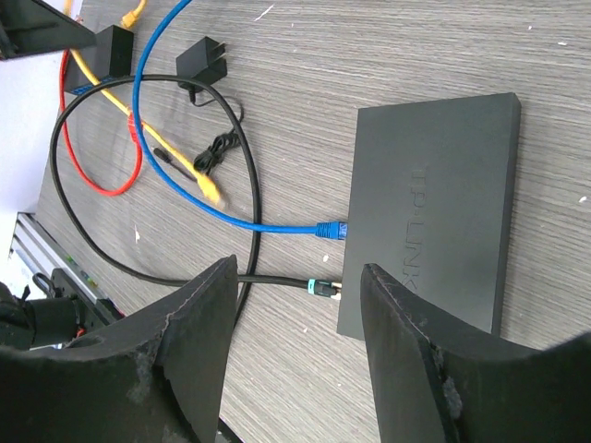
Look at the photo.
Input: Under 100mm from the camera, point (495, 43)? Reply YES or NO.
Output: NO
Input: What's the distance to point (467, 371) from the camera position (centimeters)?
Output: 5.0
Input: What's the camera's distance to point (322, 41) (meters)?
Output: 0.333
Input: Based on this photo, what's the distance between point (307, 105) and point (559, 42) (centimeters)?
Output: 18.2
